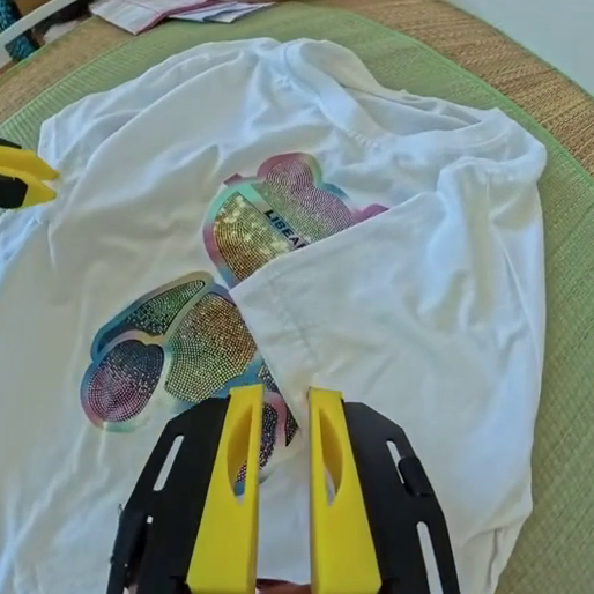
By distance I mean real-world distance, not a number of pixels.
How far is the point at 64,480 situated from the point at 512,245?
0.384m

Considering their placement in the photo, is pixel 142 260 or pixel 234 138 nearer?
pixel 142 260

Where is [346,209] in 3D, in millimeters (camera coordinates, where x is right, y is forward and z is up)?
(38, 255, 69)

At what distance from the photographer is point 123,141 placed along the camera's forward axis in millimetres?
281

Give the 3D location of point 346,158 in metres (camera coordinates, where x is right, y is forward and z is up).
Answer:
(0.041, 0.274, 0.120)

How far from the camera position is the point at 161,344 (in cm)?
21.1

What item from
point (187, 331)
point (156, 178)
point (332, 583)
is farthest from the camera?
point (156, 178)

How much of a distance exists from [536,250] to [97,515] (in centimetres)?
38.9

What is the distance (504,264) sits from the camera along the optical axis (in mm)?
225

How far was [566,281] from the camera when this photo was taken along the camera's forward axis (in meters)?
0.235

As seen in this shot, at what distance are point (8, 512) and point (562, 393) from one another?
0.450 metres

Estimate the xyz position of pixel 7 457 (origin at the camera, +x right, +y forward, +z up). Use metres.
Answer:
(-0.231, 0.170, -0.105)

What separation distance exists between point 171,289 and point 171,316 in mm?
21

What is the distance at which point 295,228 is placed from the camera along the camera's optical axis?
0.809 feet

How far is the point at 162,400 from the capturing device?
195 mm

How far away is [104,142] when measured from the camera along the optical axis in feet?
0.935

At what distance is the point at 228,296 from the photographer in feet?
0.738

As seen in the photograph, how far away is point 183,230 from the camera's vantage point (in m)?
0.250

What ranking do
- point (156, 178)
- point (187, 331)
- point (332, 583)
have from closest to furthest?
point (332, 583) < point (187, 331) < point (156, 178)

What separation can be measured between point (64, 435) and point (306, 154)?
0.294 metres

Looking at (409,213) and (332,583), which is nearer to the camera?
(332,583)

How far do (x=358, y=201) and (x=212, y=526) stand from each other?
24.8cm

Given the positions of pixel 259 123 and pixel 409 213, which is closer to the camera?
pixel 409 213
